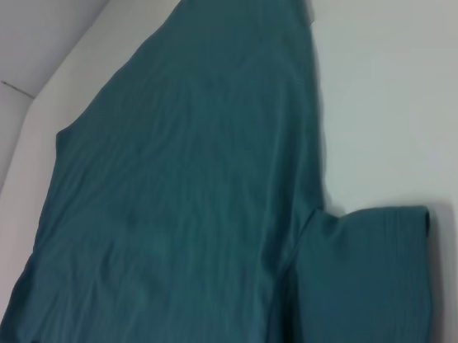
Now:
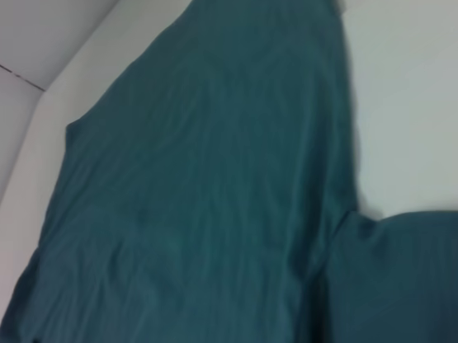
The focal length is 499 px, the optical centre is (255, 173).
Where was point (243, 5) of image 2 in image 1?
[220, 14]
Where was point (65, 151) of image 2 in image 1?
[56, 158]
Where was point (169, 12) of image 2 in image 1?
[152, 20]
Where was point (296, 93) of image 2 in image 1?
[269, 100]
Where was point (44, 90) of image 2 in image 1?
[33, 97]
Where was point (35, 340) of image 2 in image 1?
[34, 342]
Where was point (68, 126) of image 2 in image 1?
[58, 134]
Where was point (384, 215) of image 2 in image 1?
[345, 212]
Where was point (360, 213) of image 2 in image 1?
[325, 210]
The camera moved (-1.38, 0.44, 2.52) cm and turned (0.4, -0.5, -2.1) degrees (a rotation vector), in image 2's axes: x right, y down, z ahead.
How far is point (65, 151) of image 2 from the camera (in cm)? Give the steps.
Match in image 1: (56, 158)
Lens distortion: small
Without the rotation = (56, 158) rotated by (-0.4, 0.5, 2.1) degrees = (62, 154)
Disparity in x = 62 - 65 = -3 px, too small to triangulate
Depth ≈ 80.2 cm
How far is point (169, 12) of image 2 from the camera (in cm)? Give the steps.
Match in image 1: (152, 20)
Lens distortion: small
Without the rotation = (152, 20) rotated by (-0.4, 0.5, 2.1) degrees = (162, 20)
Disparity in y = 20 - 12 = 8 px, too small to triangulate
Depth ≈ 73.8 cm
